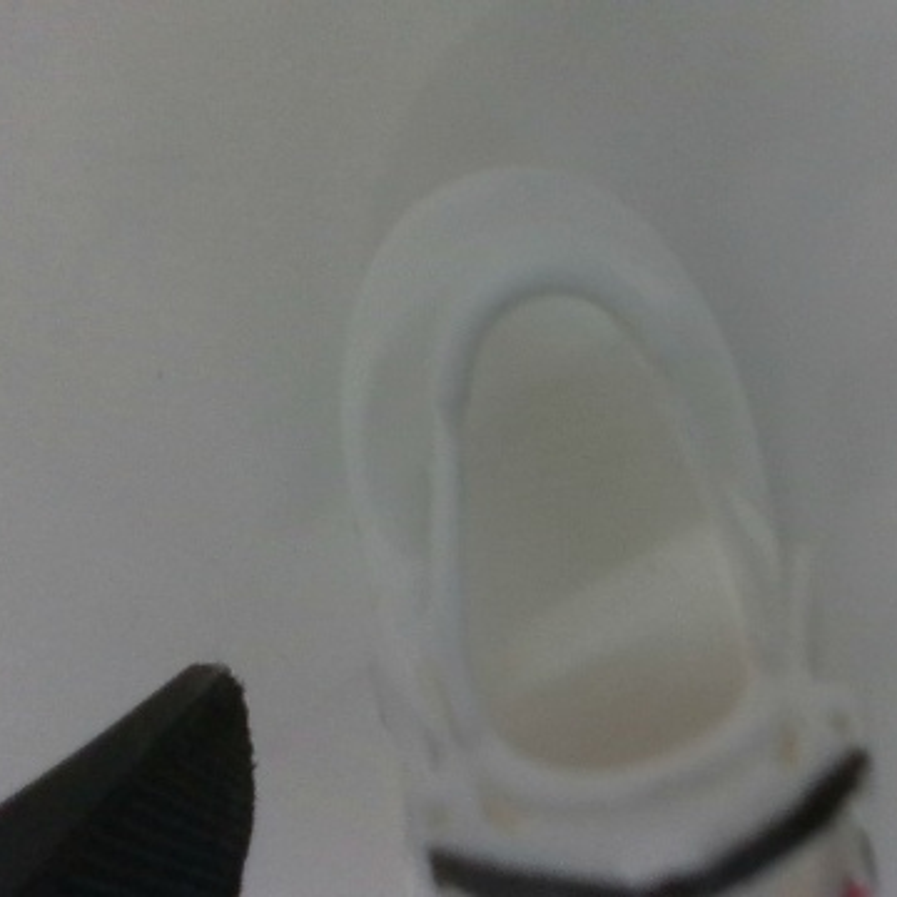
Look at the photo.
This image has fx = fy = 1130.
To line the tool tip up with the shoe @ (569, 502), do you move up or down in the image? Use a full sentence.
For pointing at the shoe @ (569, 502), the required shift in the wrist image is up.

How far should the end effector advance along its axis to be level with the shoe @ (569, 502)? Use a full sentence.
Moving straight along its axis, the tool tip reaches the level of the shoe @ (569, 502) after 4.0 centimeters.

